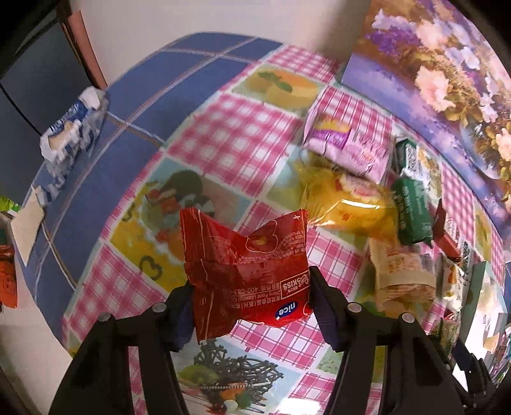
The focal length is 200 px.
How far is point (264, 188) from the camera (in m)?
0.196
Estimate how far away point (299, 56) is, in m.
0.293
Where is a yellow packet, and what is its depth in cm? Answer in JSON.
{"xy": [341, 200], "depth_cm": 14.4}
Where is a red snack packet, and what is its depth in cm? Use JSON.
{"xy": [256, 278], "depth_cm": 8.9}
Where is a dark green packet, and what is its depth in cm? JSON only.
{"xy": [415, 228], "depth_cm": 16.0}
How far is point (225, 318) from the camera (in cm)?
8.8
